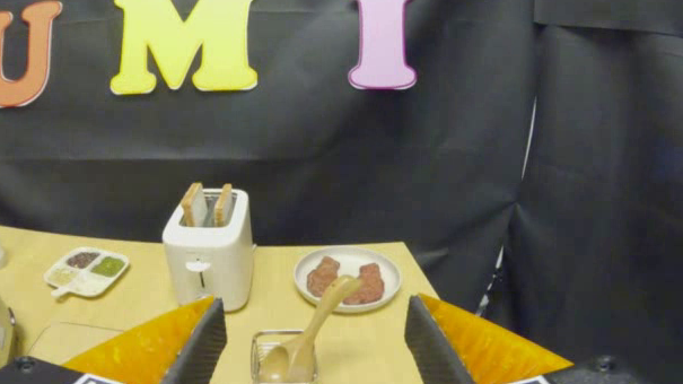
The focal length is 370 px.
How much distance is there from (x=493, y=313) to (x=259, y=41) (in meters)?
1.181

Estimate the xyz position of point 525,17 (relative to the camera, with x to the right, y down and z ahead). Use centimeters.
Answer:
(53.8, -53.7, 82.4)

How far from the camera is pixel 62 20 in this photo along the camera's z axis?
605 millimetres

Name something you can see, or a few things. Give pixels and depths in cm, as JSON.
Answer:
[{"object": "white toaster", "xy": [209, 258], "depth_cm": 52.2}, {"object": "divided dish", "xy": [87, 271], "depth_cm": 59.4}]

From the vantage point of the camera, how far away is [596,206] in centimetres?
74.5

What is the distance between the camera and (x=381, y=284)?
661 mm

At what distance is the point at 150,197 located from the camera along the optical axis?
82.2cm

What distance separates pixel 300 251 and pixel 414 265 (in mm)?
248

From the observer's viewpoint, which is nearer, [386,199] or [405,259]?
[405,259]

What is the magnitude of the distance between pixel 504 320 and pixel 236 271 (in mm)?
944

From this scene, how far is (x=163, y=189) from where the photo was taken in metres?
0.823

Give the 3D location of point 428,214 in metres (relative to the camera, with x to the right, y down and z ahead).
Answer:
(0.242, 0.072, 0.997)

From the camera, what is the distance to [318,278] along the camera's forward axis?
677 mm

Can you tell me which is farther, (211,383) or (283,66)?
(283,66)

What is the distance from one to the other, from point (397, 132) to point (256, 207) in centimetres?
41.2

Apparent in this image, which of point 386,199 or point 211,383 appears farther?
point 386,199

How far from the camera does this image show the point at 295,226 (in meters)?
0.936

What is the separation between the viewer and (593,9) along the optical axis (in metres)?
0.647
